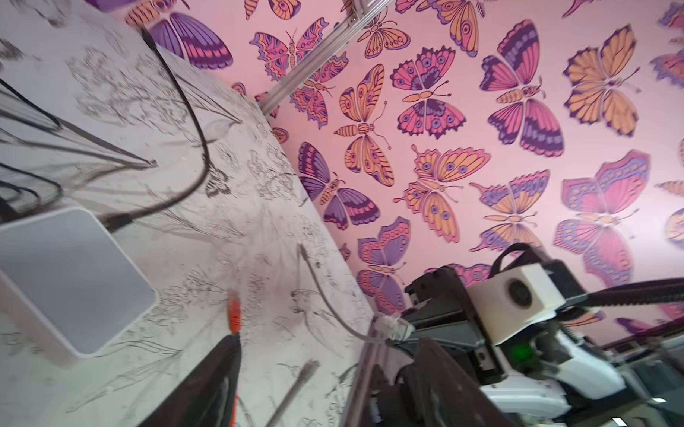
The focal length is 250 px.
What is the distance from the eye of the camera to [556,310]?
192 mm

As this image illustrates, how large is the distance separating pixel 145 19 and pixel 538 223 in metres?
0.94

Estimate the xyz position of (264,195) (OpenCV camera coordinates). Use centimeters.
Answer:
(-16.8, -3.6, 52.9)

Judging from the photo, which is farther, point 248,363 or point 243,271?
point 243,271

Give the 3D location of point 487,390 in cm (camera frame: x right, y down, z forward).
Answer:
(21.2, 24.2, 38.6)

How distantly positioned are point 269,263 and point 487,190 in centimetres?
57.7

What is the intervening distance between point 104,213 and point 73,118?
0.371 ft

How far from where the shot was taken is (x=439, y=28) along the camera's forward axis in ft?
2.25

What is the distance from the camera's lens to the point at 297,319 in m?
0.42

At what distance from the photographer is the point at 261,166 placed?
1.926 ft

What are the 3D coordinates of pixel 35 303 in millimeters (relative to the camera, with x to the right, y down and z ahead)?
(-201, 55, 154)

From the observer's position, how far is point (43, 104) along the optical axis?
234 mm

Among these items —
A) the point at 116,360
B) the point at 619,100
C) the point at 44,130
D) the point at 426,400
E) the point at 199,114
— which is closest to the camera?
the point at 426,400

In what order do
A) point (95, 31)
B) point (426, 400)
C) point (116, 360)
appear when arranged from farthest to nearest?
point (95, 31)
point (116, 360)
point (426, 400)

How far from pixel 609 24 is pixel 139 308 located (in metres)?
0.99

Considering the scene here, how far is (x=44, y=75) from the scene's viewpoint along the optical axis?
0.25 meters

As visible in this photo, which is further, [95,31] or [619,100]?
[619,100]

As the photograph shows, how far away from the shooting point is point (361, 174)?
2.504 ft

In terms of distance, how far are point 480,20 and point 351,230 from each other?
0.62 m

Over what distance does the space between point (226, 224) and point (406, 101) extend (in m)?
0.58

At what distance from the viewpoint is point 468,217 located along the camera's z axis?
2.277 feet

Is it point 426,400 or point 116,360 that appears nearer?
point 426,400

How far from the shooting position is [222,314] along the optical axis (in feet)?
0.98
